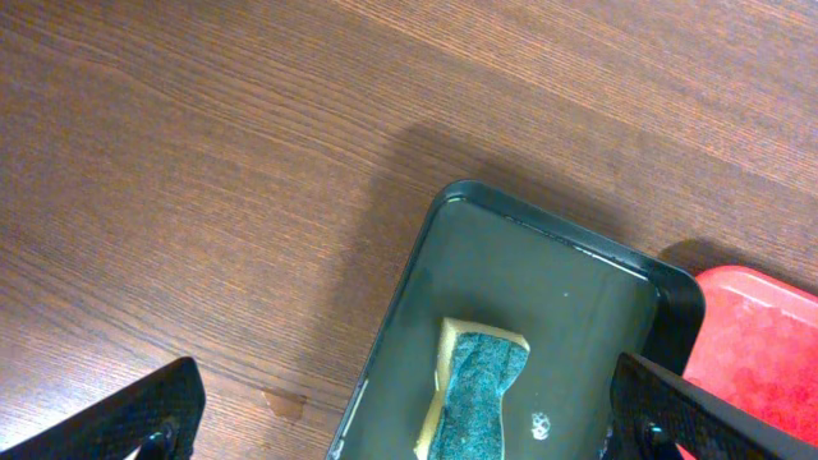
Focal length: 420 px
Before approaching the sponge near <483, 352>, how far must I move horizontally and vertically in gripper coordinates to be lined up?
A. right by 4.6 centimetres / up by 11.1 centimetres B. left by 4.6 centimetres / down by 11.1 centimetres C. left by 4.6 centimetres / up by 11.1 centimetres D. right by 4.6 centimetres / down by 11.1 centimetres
D.
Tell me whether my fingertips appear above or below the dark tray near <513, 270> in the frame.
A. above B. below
B.
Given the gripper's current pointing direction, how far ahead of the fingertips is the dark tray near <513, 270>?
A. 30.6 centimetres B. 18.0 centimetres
B.
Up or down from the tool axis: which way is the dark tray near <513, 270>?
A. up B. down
B.
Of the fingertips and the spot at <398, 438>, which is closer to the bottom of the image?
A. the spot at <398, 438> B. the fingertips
A.
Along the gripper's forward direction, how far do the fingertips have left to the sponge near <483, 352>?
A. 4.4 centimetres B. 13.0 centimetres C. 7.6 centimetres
B.
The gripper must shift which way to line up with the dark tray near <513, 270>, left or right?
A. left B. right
B.
